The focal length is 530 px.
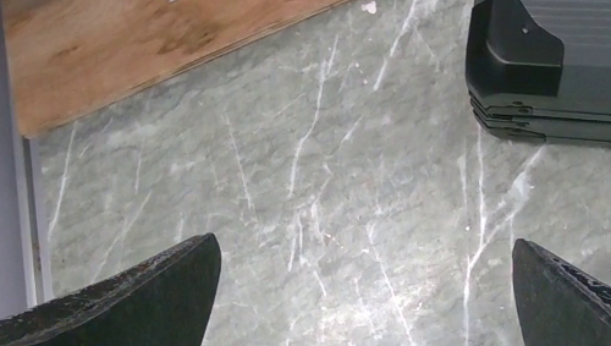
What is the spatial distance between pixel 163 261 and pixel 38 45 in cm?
46.6

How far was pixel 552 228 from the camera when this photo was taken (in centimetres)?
33.1

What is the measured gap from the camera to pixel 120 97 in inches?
19.04

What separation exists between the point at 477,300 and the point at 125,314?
287mm

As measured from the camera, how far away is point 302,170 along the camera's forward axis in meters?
0.410

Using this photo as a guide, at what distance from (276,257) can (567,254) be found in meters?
0.208

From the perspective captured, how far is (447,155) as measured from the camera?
0.369 m

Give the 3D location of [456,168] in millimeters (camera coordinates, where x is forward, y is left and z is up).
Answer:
(365, -108, 3)

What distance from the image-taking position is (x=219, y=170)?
17.24 inches

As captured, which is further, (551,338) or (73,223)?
(73,223)

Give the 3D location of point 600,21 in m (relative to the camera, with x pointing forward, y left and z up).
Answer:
(0.248, -0.148, 0.077)

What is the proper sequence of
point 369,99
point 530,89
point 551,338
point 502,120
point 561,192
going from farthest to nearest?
point 369,99 > point 561,192 > point 502,120 > point 530,89 > point 551,338

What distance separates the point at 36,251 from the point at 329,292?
0.293 m

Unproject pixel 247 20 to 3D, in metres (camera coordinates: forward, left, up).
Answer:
(0.443, 0.045, 0.124)

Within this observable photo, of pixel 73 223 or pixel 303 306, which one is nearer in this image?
pixel 303 306

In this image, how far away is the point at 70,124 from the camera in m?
0.506

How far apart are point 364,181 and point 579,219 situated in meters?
0.152

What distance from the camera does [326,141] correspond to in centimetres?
40.7

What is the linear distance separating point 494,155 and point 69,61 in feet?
1.242

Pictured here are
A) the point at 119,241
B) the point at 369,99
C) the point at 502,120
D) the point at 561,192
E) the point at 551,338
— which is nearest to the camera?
the point at 551,338

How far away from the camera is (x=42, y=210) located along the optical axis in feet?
1.650

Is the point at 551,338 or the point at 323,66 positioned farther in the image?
the point at 323,66

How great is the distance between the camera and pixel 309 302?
38.6 cm
